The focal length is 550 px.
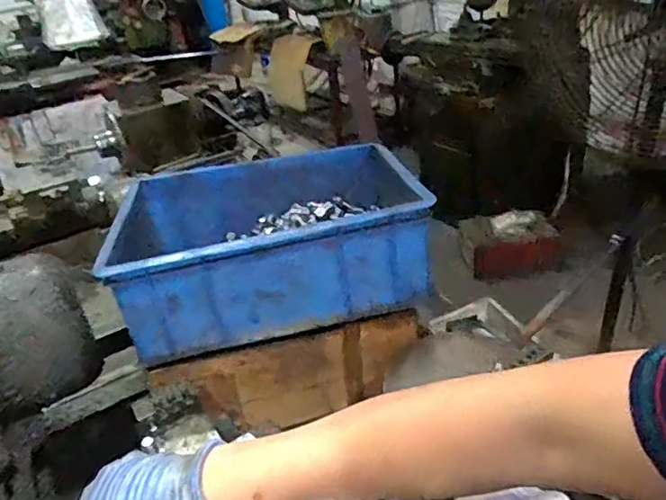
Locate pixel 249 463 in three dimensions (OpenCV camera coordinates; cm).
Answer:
(-5.4, 13.8, 35.2)

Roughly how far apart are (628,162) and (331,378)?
207.8cm

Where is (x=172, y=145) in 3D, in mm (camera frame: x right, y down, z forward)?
(-398, -260, 1351)

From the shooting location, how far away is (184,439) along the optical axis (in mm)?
577

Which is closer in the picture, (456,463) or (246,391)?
(456,463)

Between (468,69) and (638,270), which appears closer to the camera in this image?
(638,270)

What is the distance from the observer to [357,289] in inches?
26.85

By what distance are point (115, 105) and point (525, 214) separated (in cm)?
171.7

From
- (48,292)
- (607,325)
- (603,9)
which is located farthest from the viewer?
(607,325)

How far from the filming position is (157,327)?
641 millimetres

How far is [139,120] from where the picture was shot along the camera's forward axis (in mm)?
1293

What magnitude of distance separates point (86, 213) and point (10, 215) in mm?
169

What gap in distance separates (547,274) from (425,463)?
90.54 inches

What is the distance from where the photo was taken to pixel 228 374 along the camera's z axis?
70.5 cm

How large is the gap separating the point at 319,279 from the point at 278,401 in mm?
199

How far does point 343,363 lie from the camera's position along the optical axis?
73.6 centimetres

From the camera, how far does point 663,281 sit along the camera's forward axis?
7.276 feet

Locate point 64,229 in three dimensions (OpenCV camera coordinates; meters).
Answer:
(-0.611, -0.046, 1.240)

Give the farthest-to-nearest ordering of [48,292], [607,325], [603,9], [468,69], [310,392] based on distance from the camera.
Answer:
[468,69] > [607,325] > [603,9] > [310,392] > [48,292]

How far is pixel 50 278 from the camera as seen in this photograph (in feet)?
2.253

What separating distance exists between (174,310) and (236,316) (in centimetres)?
7.3

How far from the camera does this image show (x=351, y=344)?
2.377 feet
